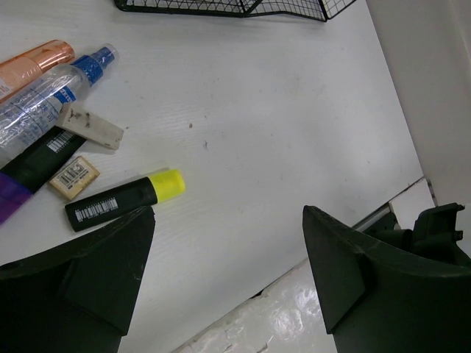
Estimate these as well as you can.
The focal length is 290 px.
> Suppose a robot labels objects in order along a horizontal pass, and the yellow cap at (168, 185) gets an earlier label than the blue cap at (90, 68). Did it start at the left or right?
Right
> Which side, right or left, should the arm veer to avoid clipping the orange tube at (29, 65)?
Right
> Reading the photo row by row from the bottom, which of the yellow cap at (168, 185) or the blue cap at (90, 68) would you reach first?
The yellow cap
